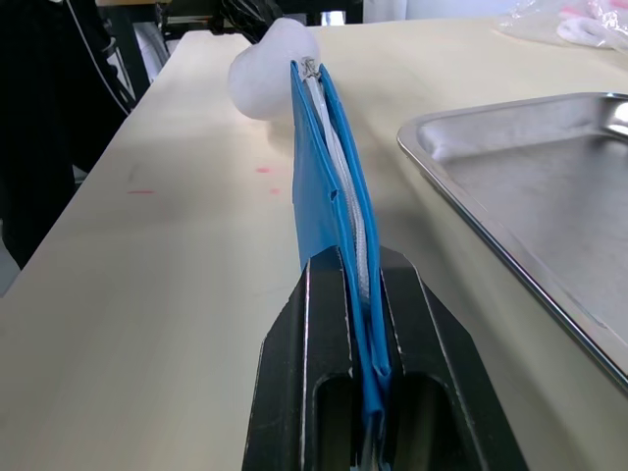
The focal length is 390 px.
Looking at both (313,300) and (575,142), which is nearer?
(313,300)

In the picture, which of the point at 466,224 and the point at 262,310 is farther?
the point at 466,224

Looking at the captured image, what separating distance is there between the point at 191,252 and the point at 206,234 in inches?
0.63

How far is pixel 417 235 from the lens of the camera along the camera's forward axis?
201 millimetres

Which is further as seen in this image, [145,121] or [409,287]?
[145,121]

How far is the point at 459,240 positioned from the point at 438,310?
0.140m

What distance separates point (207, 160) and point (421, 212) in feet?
0.526

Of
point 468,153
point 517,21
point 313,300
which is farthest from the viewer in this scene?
point 517,21

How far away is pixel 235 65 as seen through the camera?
0.889 feet

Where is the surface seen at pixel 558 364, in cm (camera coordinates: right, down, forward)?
(8.9, 4.8, 13.7)

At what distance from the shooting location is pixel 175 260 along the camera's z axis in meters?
0.194

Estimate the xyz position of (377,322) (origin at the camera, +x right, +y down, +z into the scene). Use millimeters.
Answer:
(11, 15, 66)

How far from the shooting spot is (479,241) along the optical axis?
0.196 meters

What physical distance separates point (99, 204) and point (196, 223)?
0.241 feet

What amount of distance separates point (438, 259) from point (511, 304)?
3.8 cm

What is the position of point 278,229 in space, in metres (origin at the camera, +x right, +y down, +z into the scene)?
(-0.020, -0.002, 0.211)

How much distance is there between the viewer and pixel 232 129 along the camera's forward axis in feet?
1.080

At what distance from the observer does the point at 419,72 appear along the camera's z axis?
42.9cm

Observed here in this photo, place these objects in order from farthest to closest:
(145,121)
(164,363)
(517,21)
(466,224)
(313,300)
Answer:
(517,21) → (145,121) → (466,224) → (164,363) → (313,300)

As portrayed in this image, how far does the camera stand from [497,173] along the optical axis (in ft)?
0.827

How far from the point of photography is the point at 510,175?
9.83 inches

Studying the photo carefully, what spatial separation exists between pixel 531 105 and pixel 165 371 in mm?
292

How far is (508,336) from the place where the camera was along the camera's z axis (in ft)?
0.486
